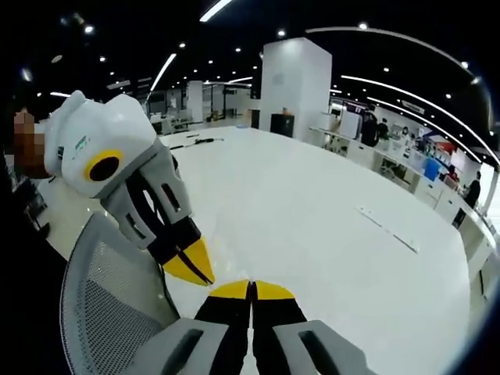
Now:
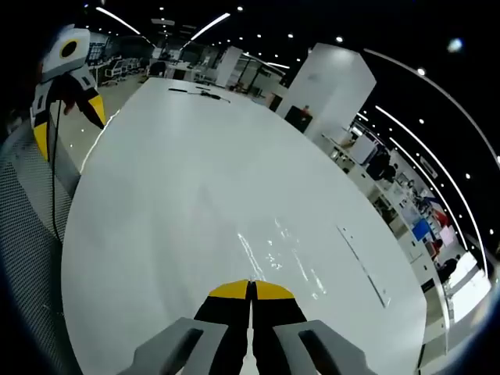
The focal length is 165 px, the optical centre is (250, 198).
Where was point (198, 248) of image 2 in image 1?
[274, 266]
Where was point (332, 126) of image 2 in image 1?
[314, 116]
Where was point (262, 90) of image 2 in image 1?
[236, 109]
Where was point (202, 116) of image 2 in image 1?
[212, 165]
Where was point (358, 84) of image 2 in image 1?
[317, 65]
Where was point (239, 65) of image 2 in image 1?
[205, 95]
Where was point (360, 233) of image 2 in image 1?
[376, 205]
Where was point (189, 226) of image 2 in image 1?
[261, 256]
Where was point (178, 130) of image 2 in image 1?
[204, 187]
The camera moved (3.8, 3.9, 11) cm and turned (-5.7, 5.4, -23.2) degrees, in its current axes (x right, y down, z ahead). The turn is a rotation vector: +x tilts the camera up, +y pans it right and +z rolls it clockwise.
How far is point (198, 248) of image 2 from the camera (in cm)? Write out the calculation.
Match in image 1: (274, 266)
Lens distortion: too large to triangulate
Estimated depth ≈ 21.0 cm
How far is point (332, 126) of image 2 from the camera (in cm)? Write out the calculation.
Match in image 1: (314, 116)
Lens distortion: too large to triangulate
Estimated depth ≈ 227.9 cm
